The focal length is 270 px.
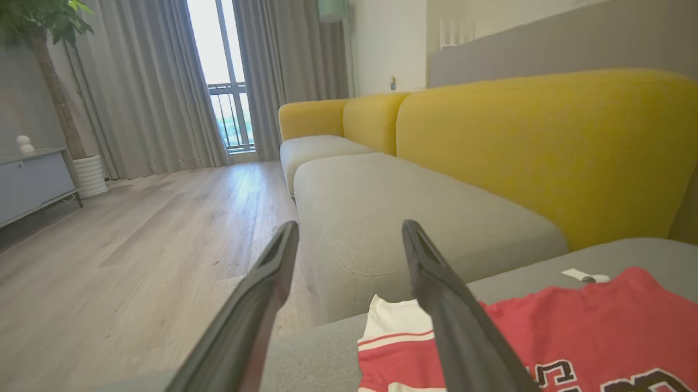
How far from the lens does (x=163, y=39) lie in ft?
9.08

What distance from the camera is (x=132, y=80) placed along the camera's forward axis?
2790 mm

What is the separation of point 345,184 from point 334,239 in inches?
13.80

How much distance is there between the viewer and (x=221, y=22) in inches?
117.98

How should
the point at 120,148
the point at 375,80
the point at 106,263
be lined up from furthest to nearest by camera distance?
the point at 120,148
the point at 375,80
the point at 106,263

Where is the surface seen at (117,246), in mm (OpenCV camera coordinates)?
(-1277, 212, 1424)

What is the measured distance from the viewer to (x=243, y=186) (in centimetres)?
235.9

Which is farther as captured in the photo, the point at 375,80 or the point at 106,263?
the point at 375,80

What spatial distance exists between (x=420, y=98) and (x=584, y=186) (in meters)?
0.90

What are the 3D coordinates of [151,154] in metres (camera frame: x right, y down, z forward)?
(-2.319, -0.639, 3.066)

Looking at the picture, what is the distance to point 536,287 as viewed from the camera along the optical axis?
0.38 metres

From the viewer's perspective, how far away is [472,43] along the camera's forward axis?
1.30 meters

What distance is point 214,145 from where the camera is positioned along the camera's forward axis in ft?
10.53

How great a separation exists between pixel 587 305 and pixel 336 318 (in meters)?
0.41

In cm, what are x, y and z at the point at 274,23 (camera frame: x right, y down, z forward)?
(-85.2, -212.2, 297.9)

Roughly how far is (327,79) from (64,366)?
11.087ft

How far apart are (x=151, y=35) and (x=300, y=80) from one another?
161.8cm

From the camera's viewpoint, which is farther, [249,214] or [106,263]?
[249,214]

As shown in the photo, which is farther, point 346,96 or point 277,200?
point 346,96

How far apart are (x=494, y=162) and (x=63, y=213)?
2983 millimetres

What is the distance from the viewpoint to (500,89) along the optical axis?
0.85 metres

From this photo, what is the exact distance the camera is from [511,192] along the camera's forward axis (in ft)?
2.63

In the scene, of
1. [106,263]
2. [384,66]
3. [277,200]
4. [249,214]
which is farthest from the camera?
[384,66]
